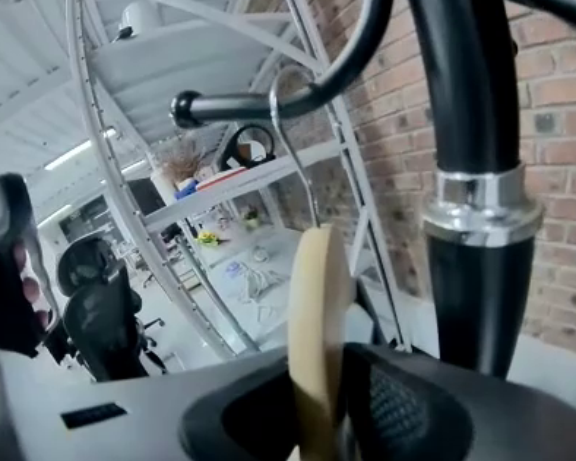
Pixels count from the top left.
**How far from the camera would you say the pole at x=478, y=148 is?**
0.050 m

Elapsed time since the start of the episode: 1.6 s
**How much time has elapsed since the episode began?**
1.6 s

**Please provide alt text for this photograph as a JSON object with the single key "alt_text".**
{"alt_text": "A wooden hanger with a metal hook, seen edge-on above a gripper, with white shelving and a wall in the background."}

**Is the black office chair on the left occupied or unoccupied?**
Unoccupied

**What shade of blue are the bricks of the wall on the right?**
They are not blue; they are reddish-brown.

